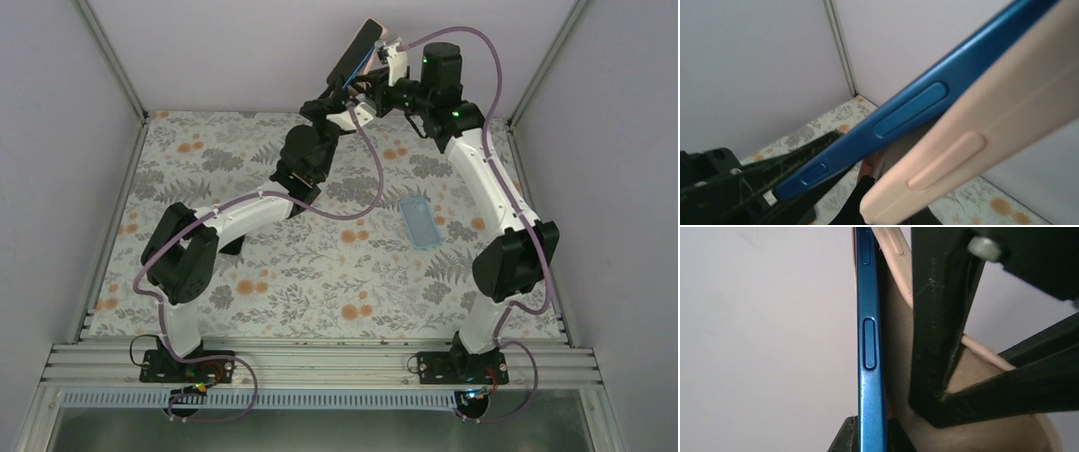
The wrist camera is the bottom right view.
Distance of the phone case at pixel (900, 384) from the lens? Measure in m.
0.105 m
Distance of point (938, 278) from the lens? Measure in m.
0.056 m
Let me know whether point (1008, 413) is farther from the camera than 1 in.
yes
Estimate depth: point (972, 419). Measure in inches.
3.1 in
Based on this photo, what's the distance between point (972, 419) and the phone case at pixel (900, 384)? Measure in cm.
3.5 cm
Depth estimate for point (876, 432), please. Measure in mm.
71 mm
